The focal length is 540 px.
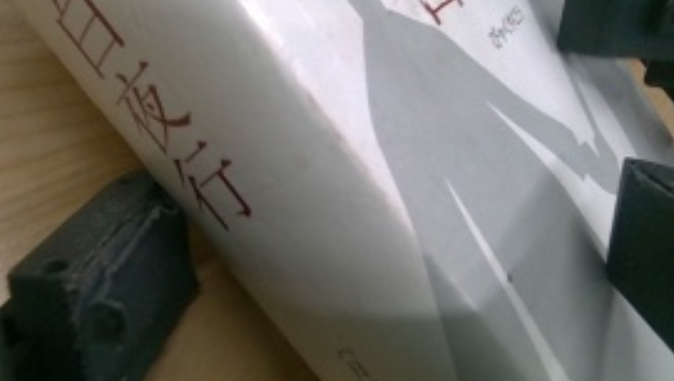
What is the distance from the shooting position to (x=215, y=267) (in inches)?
4.31

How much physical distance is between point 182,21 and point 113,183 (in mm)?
32

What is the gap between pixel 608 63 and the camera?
0.15 metres

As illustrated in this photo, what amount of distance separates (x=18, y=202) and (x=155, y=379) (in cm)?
3.9

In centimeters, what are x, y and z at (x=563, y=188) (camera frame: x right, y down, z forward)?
(4.1, -0.1, 9.8)

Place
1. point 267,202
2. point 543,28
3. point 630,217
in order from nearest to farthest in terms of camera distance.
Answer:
1. point 267,202
2. point 630,217
3. point 543,28

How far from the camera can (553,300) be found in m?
0.08

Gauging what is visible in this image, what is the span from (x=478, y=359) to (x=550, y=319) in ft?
0.05

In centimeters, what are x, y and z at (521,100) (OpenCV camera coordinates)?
(3.4, -1.7, 10.0)

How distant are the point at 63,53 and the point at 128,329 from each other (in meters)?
0.04

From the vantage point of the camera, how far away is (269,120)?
64 millimetres

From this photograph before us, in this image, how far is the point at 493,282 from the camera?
0.07 meters

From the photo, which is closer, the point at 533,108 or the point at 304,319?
the point at 304,319

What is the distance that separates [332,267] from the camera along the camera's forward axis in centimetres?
6.9

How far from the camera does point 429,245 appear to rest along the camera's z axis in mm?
68

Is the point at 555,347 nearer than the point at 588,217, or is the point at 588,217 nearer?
the point at 555,347

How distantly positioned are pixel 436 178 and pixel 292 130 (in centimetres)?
2.2

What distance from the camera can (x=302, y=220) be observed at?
0.221 ft

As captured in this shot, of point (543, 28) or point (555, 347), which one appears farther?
point (543, 28)

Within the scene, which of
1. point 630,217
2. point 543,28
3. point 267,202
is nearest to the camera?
point 267,202

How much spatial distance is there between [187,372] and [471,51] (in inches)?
3.01

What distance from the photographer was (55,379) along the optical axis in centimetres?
6.3

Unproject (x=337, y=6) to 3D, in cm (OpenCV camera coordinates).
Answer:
(0.0, -2.5, 7.3)
